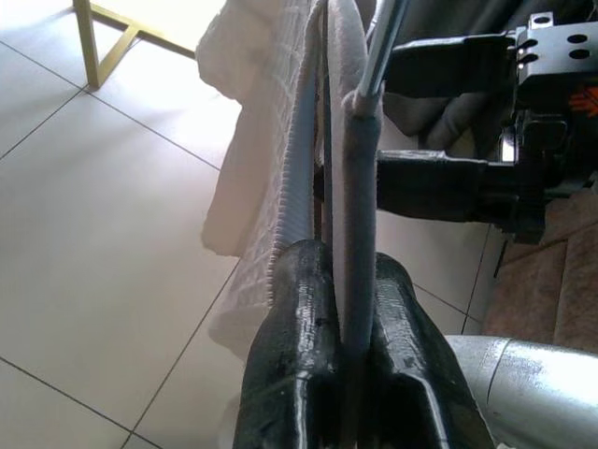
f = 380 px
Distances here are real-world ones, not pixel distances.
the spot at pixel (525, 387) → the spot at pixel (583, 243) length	26.1 inches
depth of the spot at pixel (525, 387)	12.6 inches
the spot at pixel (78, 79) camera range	36.5 inches
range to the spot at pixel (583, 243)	32.3 inches
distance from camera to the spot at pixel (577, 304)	29.4 inches
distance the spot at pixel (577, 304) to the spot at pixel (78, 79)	48.7 inches
